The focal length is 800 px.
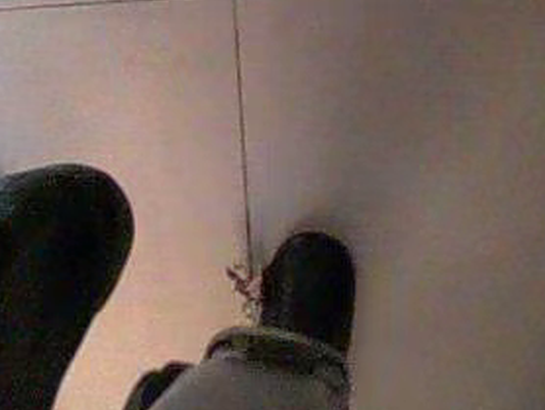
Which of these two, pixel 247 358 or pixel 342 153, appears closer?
pixel 247 358

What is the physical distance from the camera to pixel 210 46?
61.6 centimetres

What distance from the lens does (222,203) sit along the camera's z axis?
24.52 inches

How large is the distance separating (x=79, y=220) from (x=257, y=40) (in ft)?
1.75

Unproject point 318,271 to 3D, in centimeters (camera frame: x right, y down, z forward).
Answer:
(3.5, 4.9, 60.1)

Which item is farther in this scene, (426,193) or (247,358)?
(426,193)

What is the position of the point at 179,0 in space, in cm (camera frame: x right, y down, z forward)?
(-7.4, -16.1, 61.5)

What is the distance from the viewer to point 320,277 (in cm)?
59.9

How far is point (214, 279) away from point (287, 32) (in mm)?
201

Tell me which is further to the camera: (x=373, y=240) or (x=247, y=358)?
(x=373, y=240)

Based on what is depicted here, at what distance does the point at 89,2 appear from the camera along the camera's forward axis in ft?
2.04

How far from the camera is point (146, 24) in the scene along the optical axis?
618 millimetres

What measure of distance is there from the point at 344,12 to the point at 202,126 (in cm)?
14.2

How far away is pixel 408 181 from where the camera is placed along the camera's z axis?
24.18 inches

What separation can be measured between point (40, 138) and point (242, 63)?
17.1cm

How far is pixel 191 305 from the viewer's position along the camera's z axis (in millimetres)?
630

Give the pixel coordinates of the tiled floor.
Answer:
[449, 106]

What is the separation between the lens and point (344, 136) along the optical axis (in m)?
0.61
